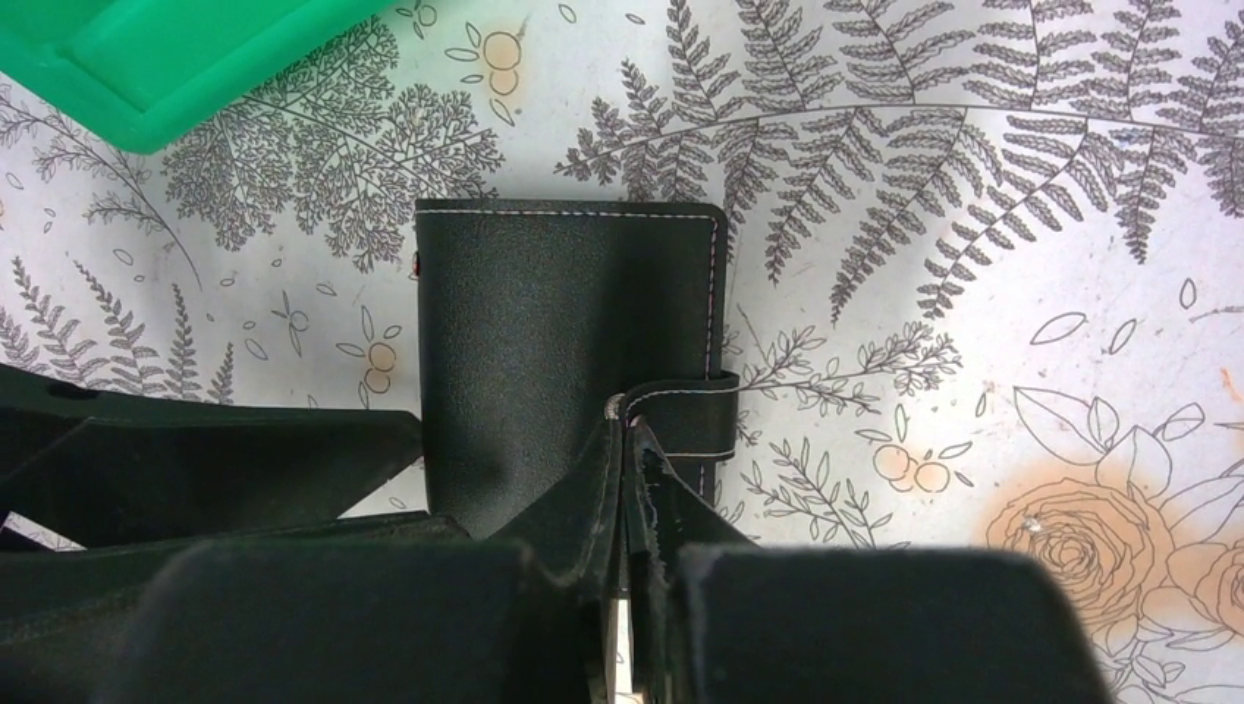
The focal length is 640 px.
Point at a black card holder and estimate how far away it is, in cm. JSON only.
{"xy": [572, 289], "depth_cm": 15.7}
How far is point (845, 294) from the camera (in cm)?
15.9
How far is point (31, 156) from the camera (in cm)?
21.7
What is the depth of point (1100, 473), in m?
0.151
